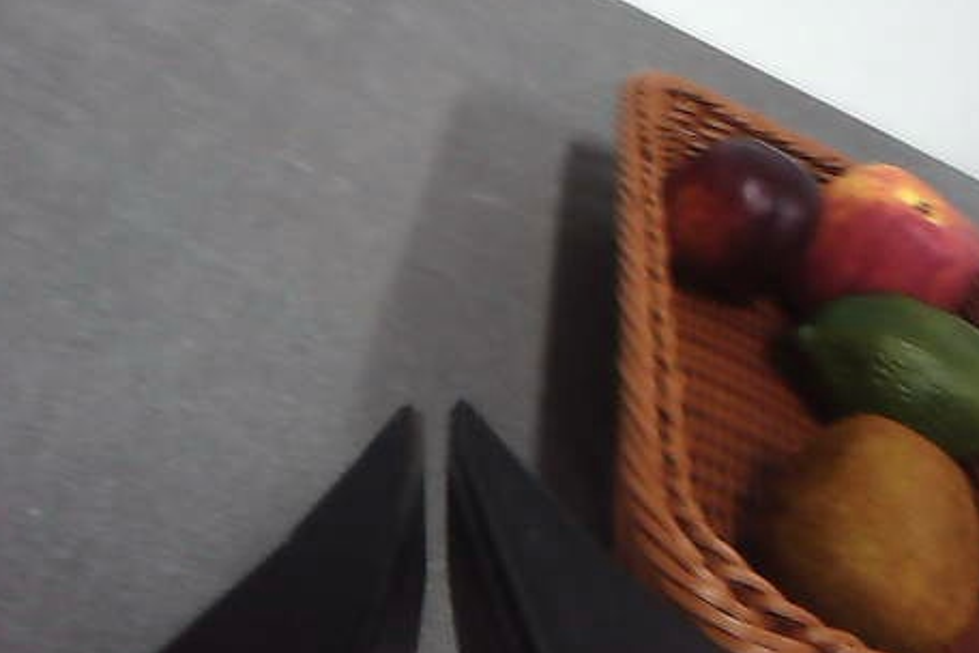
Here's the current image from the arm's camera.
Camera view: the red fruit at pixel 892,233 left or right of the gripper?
Confirmed: right.
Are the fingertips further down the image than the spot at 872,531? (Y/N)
N.
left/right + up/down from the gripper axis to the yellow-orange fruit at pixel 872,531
It's 11.4 cm right and 10.2 cm down in the gripper's frame.
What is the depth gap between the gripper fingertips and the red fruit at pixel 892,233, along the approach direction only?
24.8 cm forward.
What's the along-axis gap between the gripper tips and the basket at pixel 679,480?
8.3 cm more.
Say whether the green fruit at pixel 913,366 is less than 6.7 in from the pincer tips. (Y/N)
N
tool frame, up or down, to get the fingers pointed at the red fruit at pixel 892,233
For pointing at the red fruit at pixel 892,233, the required vertical shift in the gripper frame is down.
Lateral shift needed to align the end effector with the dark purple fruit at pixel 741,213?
11.5 cm right or so.
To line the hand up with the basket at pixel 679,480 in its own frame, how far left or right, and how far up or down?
The sideways and vertical offset from the gripper's axis to the basket at pixel 679,480 is 5.5 cm right and 6.9 cm down.
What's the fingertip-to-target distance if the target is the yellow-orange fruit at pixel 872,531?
Roughly 18.7 cm.
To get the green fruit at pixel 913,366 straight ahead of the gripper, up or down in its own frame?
In the gripper's frame, pointing straight at the green fruit at pixel 913,366 requires the gripper to move down.
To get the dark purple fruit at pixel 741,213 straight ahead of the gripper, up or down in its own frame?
In the tool frame, the vertical direction toward the dark purple fruit at pixel 741,213 is down.
